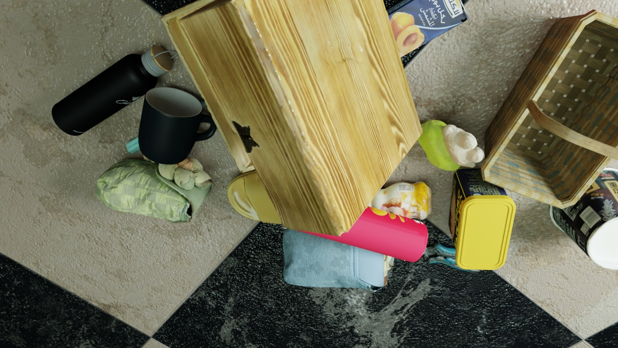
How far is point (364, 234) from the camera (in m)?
0.65
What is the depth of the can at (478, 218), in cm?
71.7
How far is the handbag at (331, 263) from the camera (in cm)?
79.1
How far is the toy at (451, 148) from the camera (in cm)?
66.7
